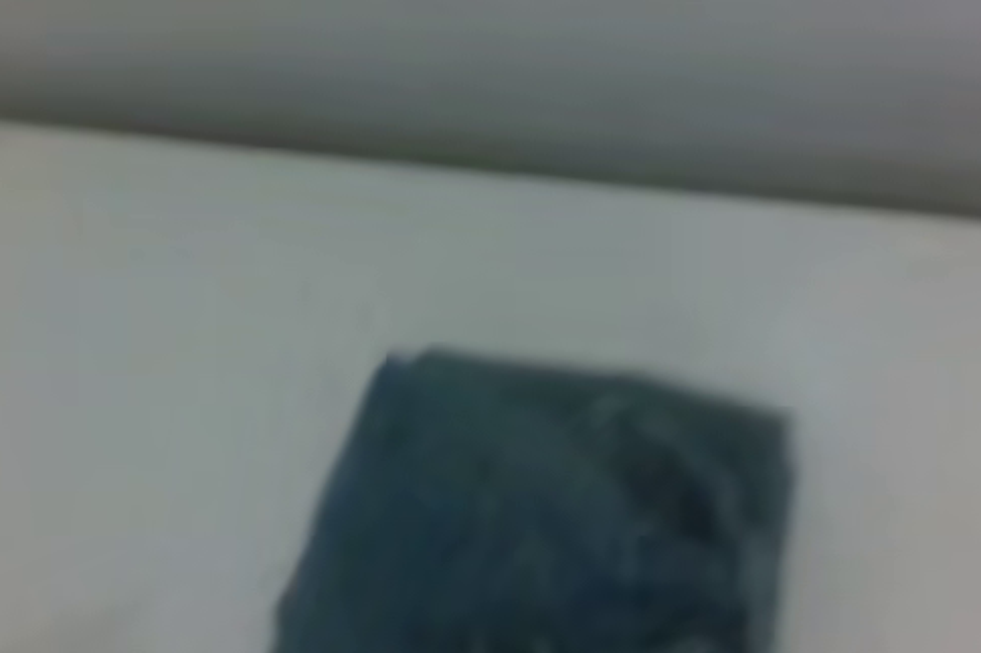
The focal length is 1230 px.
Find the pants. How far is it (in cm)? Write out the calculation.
Location: (549, 558)
Edges: (303, 555), (778, 620)
Size in the image = sqrt((778 - 303)^2 + (620 - 555)^2) = 479 px
Actual size: about 25.4 cm
Depth = focal length * actual size / size in the image = 1230 * 25.4 / 479 = 65.2 cm
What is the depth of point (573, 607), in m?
0.606
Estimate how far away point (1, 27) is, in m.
0.899
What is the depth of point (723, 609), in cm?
56.9
